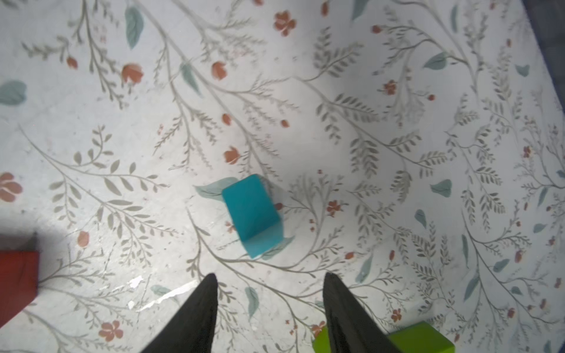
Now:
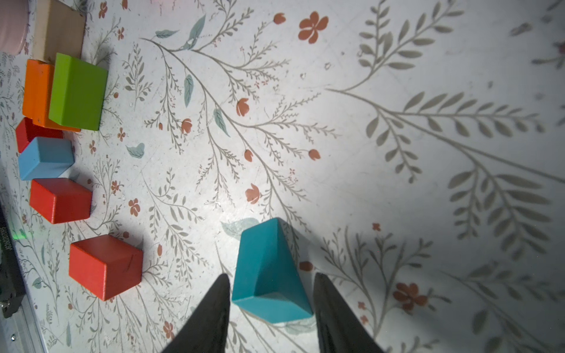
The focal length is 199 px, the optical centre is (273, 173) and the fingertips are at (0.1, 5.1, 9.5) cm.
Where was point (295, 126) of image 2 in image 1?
[271, 99]
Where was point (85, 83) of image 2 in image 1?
out of view
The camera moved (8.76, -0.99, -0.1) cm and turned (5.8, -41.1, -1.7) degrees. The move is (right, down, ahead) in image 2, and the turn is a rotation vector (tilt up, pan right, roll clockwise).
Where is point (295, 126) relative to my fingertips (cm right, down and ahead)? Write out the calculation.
In image 1: (271, 99)
Lens distortion: small
Corrected for the turn = (271, 99) rotated by (-5.8, 41.1, 1.7) degrees = (443, 105)
Disparity in x = 443 - 295 = 148 px
Pixels from centre = 443 - 273 = 170 px
Depth = (focal length * move right - pixels from centre * move ahead) / disparity = (199 * 8.76 - 170 * (-0.1)) / 148 = (1743.24 - (-17)) / 148 = 1760.24 / 148 = 11.9 cm
Right of the camera ≈ 1.3 cm
Down from the camera ≈ -2.6 cm
Offset = (right, down, depth) - fingertips = (1.3, -2.6, 11.9) - (0.1, 5.1, 9.5) = (1.2, -7.7, 2.4) cm
Between the fingers? no
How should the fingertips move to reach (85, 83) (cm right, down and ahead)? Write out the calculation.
In image 1: out of view, so can't triangulate
Depth by eye ≈ 19.1 cm
Right of the camera ≈ -18.2 cm
Down from the camera ≈ -8.1 cm
Offset = (right, down, depth) - fingertips = (-18.2, -8.1, 19.1) - (0.1, 5.1, 9.5) = (-18.3, -13.2, 9.6) cm
Between the fingers? no
